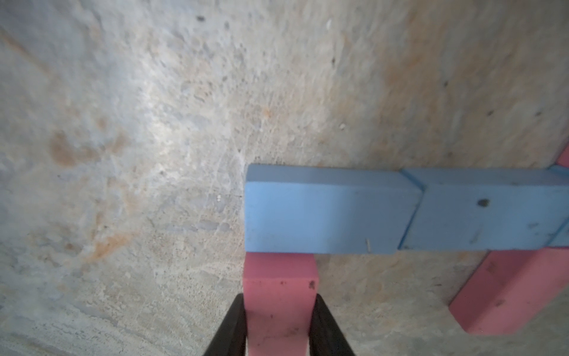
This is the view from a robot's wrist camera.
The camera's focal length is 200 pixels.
(1) real length of the end light blue block at column 315, row 210?
Solution: Approx. 6.0 cm.
